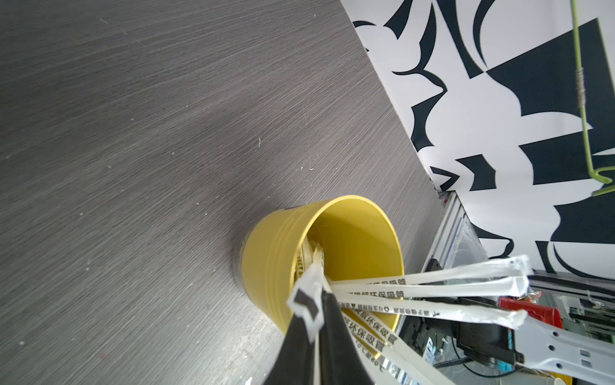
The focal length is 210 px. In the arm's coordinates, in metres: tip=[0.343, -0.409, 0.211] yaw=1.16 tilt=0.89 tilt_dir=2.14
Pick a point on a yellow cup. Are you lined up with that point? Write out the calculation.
Yellow cup: pixel (368, 238)
Spot straight below the gripper: (313, 306)
Gap right in the image ≈ 0.108 m
Gap up in the image ≈ 0.027 m
Image right, in the arm's axes = (cos(yaw), sin(yaw)) = (cos(1.16), sin(1.16)) = (0.399, 0.917)
Image up, in the arm's axes = (-sin(yaw), cos(yaw)) = (-0.917, 0.399)
Move = gap right × image right + gap up × image up = 0.108 × (0.399, 0.917) + 0.027 × (-0.917, 0.399) = (0.018, 0.110) m
Goal = tip + move = (0.343, -0.409) + (0.018, 0.110) = (0.361, -0.299) m
Length of the move = √(0.018² + 0.110²) = 0.111 m
Lined up (within 0.02 m)? 0.111 ≥ 0.02, so no
